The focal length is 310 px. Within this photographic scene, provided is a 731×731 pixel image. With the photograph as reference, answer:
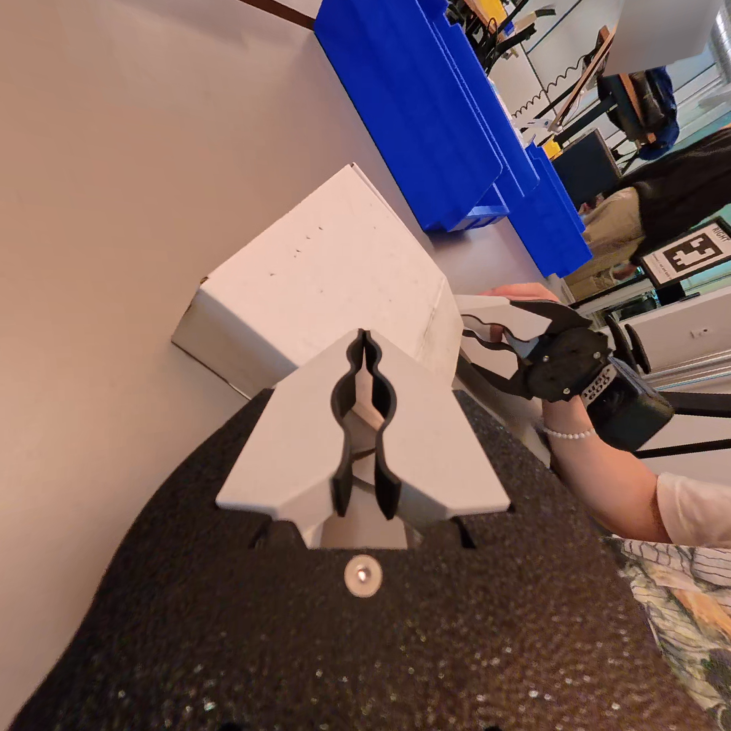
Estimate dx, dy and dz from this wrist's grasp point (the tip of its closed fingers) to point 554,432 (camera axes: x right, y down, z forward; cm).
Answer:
(23.3, 9.7, 22.5)

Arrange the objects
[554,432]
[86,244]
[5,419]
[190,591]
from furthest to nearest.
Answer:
[554,432] → [86,244] → [5,419] → [190,591]

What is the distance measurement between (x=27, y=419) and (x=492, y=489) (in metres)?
0.152

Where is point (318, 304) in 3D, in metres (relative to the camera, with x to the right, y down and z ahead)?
(-0.022, -0.028, 0.143)

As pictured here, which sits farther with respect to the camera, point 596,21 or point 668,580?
point 596,21

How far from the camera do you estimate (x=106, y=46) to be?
175 millimetres

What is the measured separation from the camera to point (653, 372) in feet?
10.994

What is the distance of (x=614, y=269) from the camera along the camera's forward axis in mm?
3979

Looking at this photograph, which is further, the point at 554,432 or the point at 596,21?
the point at 596,21

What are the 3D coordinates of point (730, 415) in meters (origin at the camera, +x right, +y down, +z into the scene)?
(1.029, 0.141, 0.864)

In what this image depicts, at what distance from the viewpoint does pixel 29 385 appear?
11.0 centimetres

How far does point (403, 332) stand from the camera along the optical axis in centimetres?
17.9

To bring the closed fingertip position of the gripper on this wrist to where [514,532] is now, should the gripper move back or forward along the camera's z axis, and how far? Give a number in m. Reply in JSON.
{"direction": "back", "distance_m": 0.093}

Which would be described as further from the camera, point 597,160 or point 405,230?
point 597,160

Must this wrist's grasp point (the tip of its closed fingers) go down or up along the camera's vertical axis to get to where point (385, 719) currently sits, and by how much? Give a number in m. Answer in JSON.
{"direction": "down", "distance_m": 0.057}

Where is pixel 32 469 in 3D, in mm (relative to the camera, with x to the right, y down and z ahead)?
(-113, 35, 104)

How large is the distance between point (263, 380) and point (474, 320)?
26.8 cm

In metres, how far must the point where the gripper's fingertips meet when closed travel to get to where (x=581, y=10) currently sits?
7.897

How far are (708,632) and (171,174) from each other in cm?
50.7

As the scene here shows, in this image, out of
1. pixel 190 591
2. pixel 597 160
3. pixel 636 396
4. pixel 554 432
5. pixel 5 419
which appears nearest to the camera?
pixel 190 591

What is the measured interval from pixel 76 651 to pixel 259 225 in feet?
0.697

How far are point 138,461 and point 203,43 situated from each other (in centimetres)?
29.8

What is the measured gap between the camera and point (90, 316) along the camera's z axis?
0.129 m

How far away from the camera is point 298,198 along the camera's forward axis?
9.47 inches

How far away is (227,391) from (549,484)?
0.142 metres

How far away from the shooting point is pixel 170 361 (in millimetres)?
143

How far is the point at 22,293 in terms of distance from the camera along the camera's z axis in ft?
0.385
